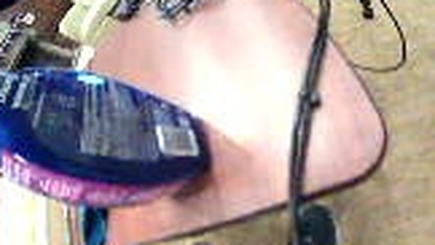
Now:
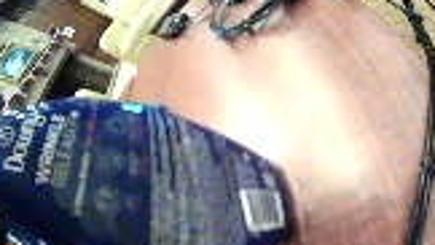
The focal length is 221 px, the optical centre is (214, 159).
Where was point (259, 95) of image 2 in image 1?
[188, 62]
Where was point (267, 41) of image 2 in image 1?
[201, 18]
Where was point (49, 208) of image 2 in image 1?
[19, 123]
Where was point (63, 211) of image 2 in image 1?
[27, 125]
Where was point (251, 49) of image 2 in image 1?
[188, 26]
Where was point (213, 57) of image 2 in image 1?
[157, 35]
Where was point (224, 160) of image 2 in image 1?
[143, 104]
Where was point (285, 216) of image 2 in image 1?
[200, 151]
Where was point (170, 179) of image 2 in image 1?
[97, 111]
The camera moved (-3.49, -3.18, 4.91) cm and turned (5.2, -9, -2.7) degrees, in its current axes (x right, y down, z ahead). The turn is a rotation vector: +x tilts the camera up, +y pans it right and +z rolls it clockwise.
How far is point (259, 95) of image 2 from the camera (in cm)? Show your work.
Match in image 1: (188, 62)
Lens distortion: too large to triangulate
Estimated depth: about 23.9 cm
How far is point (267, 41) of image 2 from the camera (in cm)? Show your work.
Match in image 1: (201, 18)
Lens distortion: too large to triangulate
Estimated depth: about 25.7 cm
